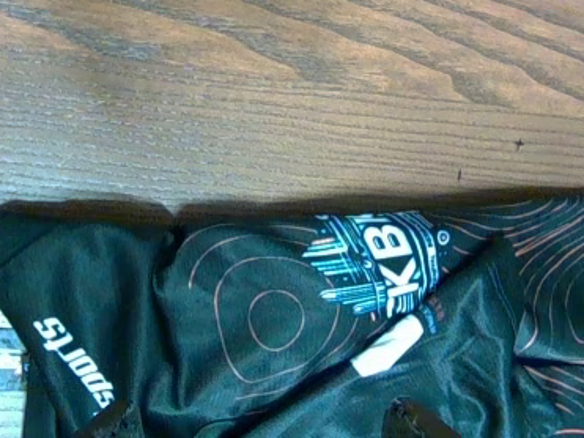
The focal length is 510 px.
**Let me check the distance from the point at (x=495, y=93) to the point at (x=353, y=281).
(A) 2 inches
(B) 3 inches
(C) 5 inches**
C

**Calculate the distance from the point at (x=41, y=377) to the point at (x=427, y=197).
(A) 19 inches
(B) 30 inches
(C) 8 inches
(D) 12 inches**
C

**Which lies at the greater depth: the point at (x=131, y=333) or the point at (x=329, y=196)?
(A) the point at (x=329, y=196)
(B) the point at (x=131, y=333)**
A

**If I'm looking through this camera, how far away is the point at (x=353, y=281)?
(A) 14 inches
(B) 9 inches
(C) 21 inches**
B

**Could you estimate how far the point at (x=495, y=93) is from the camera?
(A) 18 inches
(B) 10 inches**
B

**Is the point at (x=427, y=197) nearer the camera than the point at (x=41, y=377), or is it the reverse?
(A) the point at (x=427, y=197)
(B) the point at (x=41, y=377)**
B

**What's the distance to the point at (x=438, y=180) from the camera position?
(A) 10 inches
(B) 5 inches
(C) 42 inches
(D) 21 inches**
A

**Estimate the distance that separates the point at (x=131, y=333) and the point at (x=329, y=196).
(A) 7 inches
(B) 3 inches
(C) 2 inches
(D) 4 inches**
D

